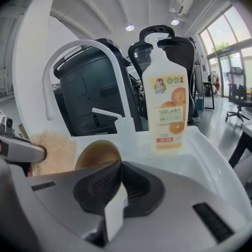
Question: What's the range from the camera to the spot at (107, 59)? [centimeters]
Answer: Around 34.4 centimeters.

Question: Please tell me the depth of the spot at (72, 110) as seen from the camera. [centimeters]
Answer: 47.0 centimeters from the camera.

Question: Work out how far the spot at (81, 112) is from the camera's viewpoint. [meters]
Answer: The camera is 0.466 meters from the spot at (81, 112).

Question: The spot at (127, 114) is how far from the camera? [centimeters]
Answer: Roughly 19.6 centimeters.

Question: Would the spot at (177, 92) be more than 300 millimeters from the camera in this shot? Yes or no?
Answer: no

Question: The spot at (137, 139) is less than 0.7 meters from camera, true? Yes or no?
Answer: yes

